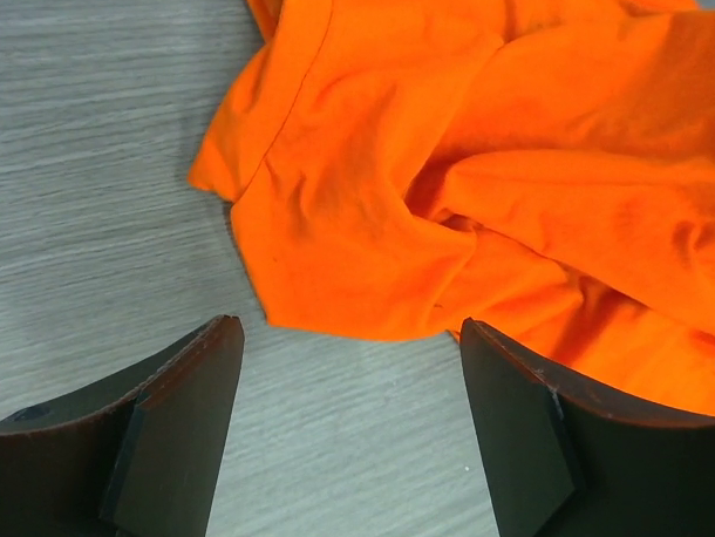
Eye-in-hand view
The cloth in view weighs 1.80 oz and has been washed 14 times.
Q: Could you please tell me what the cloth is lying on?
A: The cloth is lying on a grey surface with a wood-grain look.
Q: distance between the spot at pixel x=306, y=251 and the spot at x=372, y=283? I need it in mm. Spell it out.
A: Thirty-five millimetres.
Q: I want to know how far the spot at pixel x=639, y=372 is from the camera. I need it in mm. Spell it out.
A: Two hundred seventy-eight millimetres.
Q: How far does the camera sit from the spot at pixel x=569, y=362? I need it in mm. Spell it out.
A: Two hundred sixty-three millimetres.
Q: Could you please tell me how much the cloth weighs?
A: 1.80 oz
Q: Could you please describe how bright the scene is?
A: Fairly well lit
Q: From where the camera stands, is the spot at pixel x=665, y=391 or the spot at x=372, y=283 closer?
A: The spot at x=372, y=283.
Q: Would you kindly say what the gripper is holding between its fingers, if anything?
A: Nothing
